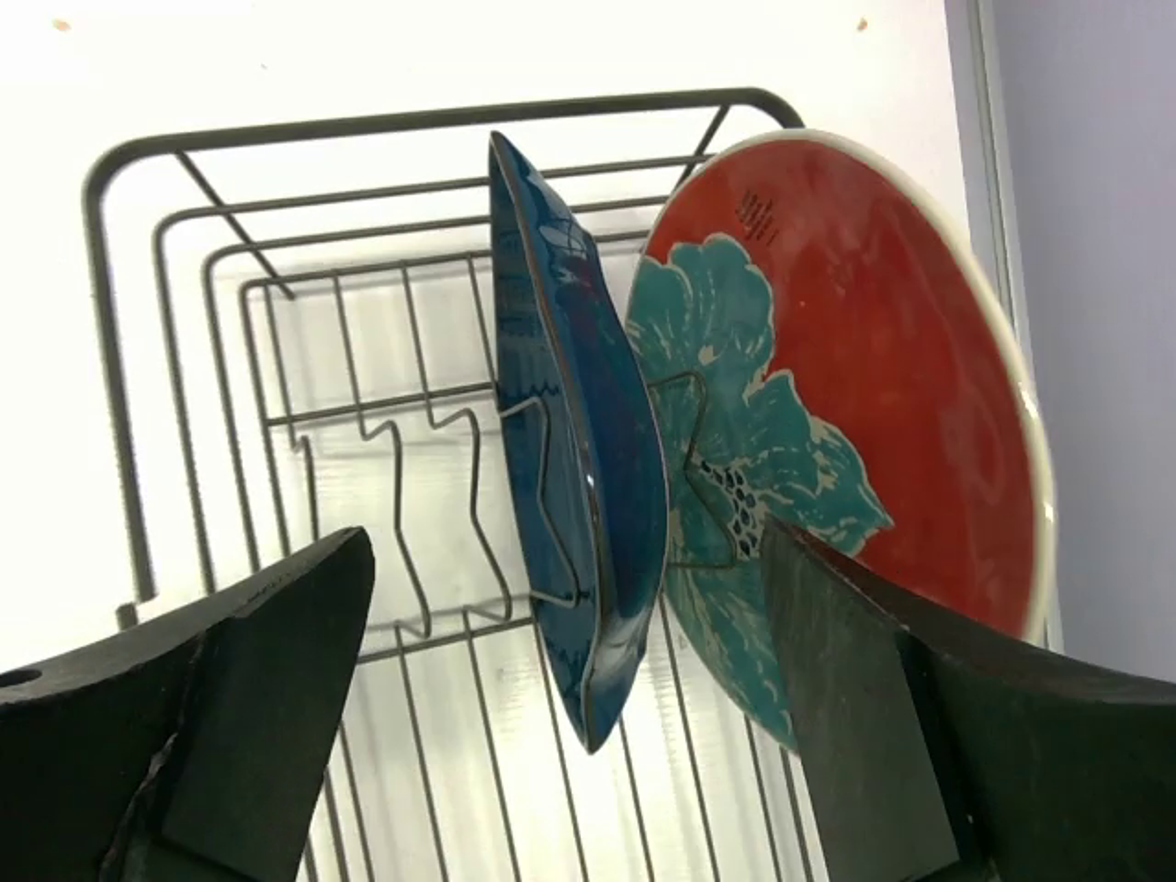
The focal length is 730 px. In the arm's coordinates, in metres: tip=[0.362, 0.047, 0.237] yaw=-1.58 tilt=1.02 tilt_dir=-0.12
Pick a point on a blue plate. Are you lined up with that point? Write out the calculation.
Blue plate: pixel (574, 399)
Spot straight below the gripper: (508, 545)
Error right in the image ≈ 0.009 m
Error up in the image ≈ 0.039 m
Image right, in the arm's axes = (cos(yaw), sin(yaw)) = (cos(-1.58), sin(-1.58)) = (-0.009, -1.000)
Image up, in the arm's axes = (-sin(yaw), cos(yaw)) = (1.000, -0.009)
Move = error right × image right + error up × image up = 0.009 × (-0.009, -1.000) + 0.039 × (1.000, -0.009) = (0.039, -0.009) m
Goal = tip + move = (0.362, 0.047) + (0.039, -0.009) = (0.401, 0.038) m
Distance to move = √(0.039² + (-0.009)²) = 0.040 m
Lined up (within 0.02 m)? 0.040 ≥ 0.02, so no
